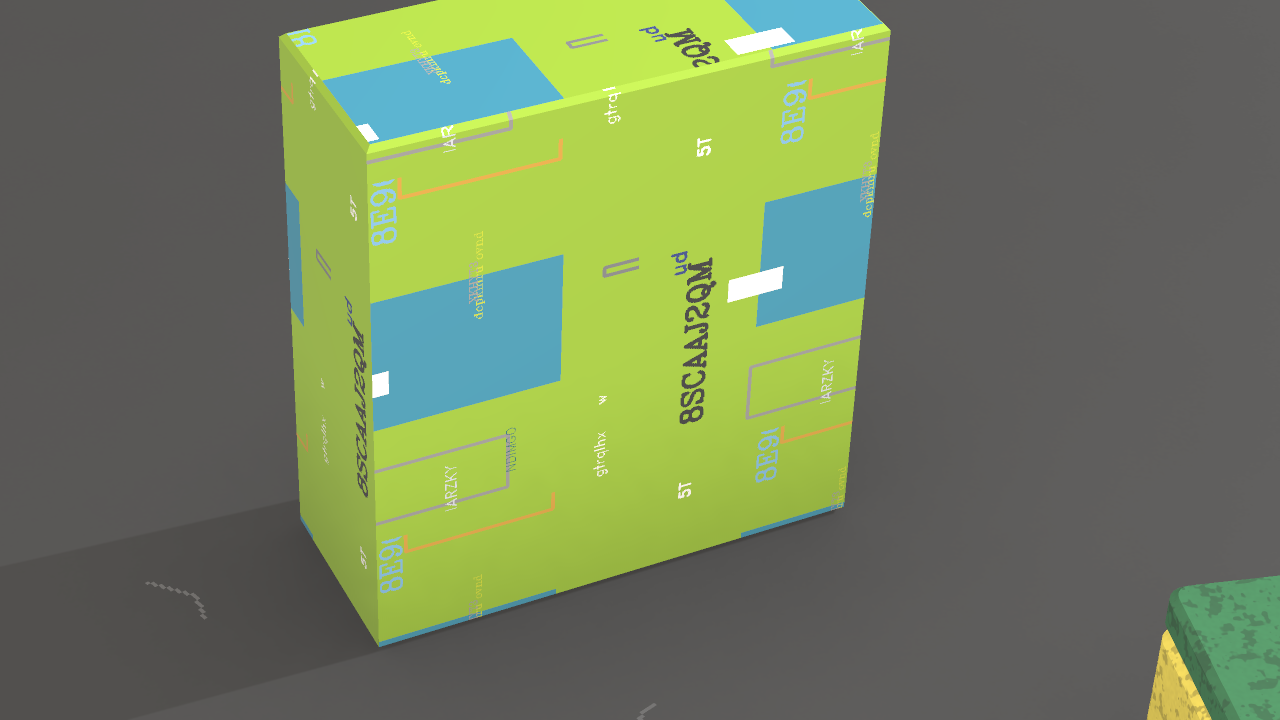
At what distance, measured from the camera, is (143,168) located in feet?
1.719

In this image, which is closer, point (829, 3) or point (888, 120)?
point (829, 3)

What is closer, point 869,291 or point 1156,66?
point 869,291

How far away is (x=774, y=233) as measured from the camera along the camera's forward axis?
41.7cm

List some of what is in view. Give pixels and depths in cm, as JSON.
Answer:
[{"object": "box", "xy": [571, 286], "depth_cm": 40.6}]

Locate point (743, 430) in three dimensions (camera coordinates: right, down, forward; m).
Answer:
(0.015, 0.010, 0.437)

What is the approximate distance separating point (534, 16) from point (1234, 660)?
0.410ft

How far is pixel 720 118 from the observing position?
0.401 meters

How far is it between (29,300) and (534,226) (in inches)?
5.08

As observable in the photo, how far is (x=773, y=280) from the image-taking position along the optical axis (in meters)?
0.422

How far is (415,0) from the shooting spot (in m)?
0.572

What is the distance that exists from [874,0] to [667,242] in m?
0.182

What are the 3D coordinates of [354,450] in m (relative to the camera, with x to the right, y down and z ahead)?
(-0.039, 0.012, 0.415)

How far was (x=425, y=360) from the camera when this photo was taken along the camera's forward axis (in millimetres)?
401

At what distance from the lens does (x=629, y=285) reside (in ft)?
1.346

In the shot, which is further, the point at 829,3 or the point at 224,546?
the point at 224,546

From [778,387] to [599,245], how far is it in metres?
0.045

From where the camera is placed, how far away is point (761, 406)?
0.436 meters
